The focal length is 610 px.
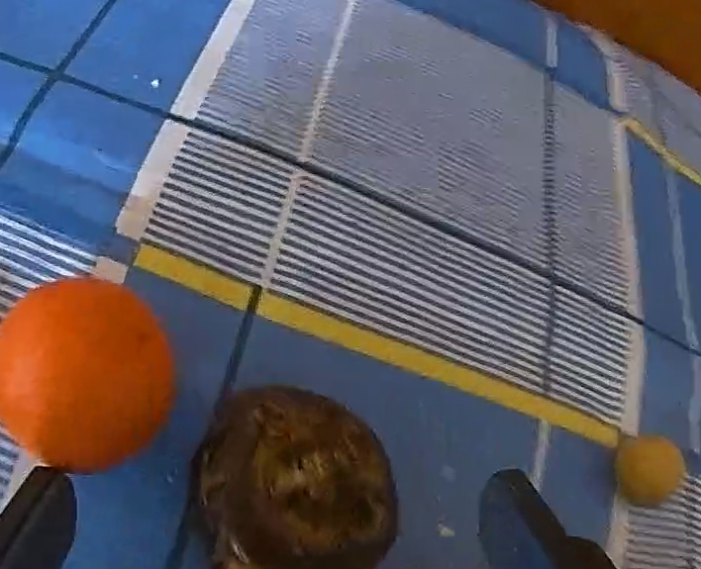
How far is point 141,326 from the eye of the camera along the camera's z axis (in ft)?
0.38

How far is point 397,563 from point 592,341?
0.10m

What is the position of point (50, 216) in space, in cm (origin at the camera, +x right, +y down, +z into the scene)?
(-7.7, -1.8, 14.4)

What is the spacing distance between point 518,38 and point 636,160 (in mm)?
78

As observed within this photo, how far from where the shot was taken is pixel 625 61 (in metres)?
0.29

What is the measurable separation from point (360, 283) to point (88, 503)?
9.4 cm

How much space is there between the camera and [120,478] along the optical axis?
126 mm

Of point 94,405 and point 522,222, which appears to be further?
point 522,222

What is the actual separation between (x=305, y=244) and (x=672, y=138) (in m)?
0.23

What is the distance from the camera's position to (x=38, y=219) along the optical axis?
14.2 cm

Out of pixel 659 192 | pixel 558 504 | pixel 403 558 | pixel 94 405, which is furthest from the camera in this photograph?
pixel 659 192

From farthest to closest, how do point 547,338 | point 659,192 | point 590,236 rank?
point 659,192 > point 590,236 > point 547,338

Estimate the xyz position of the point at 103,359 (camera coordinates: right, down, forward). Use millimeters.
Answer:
(-45, 14, 105)

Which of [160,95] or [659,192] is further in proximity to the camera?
[659,192]

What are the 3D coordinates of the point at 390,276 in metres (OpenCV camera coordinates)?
(0.012, -0.002, 0.178)

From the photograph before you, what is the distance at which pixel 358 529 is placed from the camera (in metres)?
0.12

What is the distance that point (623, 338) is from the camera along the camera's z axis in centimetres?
20.8

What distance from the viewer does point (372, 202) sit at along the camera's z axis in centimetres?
18.7

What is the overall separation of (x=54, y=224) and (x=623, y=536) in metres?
0.20

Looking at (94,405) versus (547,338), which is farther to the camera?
(547,338)

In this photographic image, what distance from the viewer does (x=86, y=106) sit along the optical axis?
0.16 m

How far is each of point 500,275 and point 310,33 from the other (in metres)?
0.11

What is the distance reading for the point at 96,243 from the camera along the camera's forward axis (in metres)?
0.15
